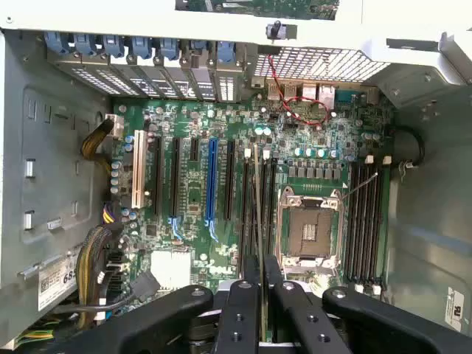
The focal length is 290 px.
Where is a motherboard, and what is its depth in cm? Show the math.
Pixel: (186, 184)
Edges: (112, 195), (380, 192)
Size in the image = √((380 - 112)² + (195 - 192)²) = 268 px
Physical size ≈ 30.6 cm
Distance = focal length · physical size / size in the image = 290 · 30.6 / 268 = 33.1 cm
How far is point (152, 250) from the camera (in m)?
0.33
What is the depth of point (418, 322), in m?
0.08
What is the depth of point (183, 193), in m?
0.33
